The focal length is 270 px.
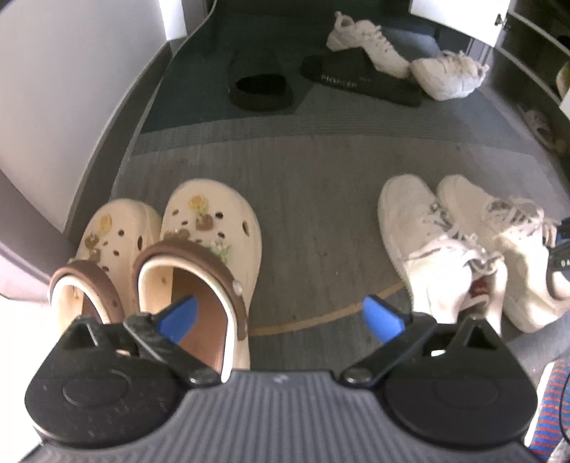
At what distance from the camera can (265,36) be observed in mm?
662

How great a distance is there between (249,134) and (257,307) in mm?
284

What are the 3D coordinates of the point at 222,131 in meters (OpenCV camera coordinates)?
(-0.111, -0.177, 0.425)

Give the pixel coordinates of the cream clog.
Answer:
[199,264]

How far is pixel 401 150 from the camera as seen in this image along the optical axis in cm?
42.1

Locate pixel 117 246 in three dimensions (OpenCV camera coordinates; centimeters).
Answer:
(-17.7, 1.3, 23.4)

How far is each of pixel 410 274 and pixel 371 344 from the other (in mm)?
89

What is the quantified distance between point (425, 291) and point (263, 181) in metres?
0.26

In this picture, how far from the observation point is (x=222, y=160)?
0.39m

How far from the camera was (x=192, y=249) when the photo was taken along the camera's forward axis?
20.5 cm

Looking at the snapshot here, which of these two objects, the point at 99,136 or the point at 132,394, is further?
the point at 99,136

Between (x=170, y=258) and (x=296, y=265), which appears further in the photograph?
(x=296, y=265)

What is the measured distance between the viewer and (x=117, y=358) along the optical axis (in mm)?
55

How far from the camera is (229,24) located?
0.67 m

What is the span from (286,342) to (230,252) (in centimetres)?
11.5

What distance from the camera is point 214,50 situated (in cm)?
60.9

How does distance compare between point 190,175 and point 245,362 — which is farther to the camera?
point 190,175

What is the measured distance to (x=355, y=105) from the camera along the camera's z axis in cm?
48.3
